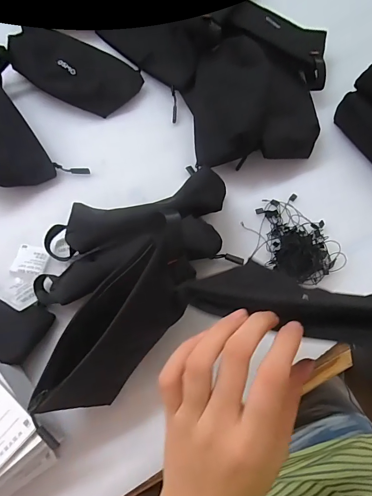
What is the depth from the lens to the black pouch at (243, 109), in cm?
47.0
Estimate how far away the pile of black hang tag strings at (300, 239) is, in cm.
42.2
